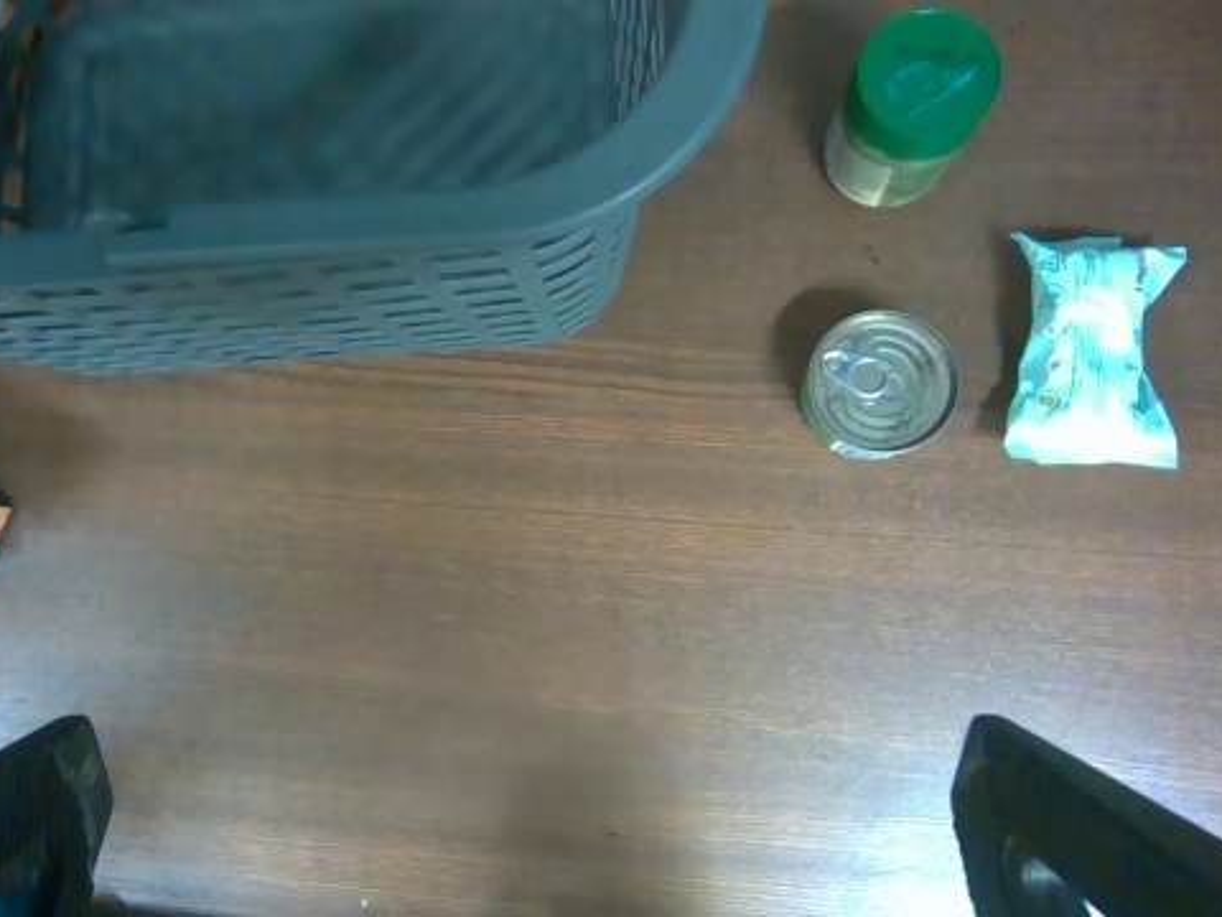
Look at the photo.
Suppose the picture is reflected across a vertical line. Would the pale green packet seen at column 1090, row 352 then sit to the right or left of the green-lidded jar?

Left.

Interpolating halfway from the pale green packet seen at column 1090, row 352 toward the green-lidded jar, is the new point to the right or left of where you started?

Left.

